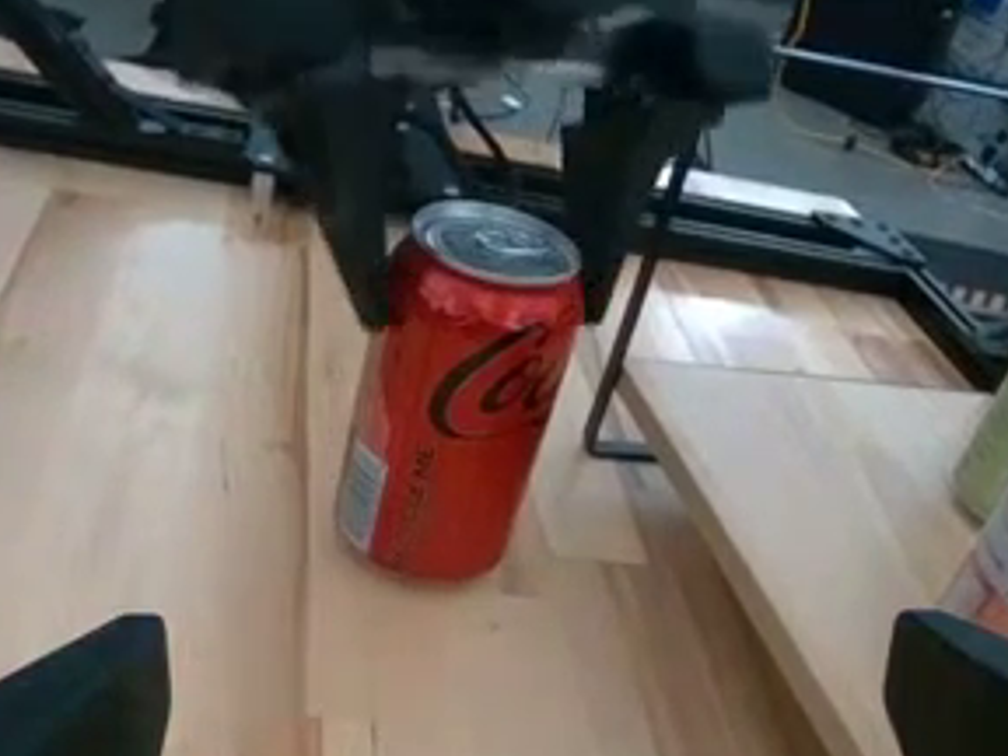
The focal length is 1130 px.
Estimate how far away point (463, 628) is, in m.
0.393
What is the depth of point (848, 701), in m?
0.334
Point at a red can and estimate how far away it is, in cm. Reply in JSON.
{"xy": [456, 393], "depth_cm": 35.6}
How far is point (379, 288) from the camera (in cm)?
35.0
